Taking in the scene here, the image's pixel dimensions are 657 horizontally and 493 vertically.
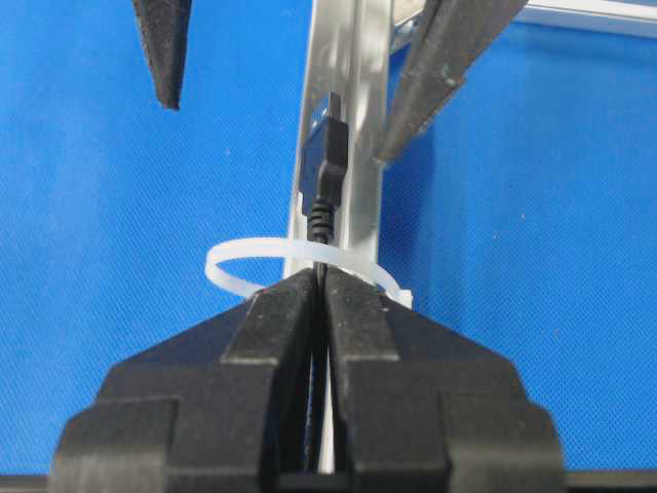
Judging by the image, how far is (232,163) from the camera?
25.6 centimetres

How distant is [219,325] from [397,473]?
0.05 meters

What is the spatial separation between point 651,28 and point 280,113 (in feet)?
0.53

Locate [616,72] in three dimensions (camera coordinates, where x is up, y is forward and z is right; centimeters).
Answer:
(7.8, 28.3, 12.4)

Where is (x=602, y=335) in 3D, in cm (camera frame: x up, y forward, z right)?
(-2.8, 23.9, 10.0)

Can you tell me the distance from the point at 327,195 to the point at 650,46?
21.1 cm

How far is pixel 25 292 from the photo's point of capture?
232mm

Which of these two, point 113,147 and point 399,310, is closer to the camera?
point 399,310

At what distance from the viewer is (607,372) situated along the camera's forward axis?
0.767ft

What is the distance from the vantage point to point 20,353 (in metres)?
0.22

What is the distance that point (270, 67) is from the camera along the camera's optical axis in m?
0.27

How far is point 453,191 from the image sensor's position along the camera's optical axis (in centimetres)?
25.8

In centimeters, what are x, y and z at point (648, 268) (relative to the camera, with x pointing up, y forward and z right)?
(-0.5, 25.0, 12.1)

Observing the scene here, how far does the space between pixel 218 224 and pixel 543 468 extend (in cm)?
18.5

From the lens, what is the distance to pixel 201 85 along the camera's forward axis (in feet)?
0.88

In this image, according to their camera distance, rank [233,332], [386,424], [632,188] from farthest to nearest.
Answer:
[632,188], [233,332], [386,424]

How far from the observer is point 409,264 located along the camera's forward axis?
0.803 ft

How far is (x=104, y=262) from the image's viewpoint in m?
0.24

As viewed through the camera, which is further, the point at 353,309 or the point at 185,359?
the point at 353,309

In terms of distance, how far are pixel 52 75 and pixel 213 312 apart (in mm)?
120

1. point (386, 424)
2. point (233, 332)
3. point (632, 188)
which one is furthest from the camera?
point (632, 188)

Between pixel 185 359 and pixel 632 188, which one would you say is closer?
pixel 185 359

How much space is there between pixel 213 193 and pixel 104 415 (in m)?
0.17
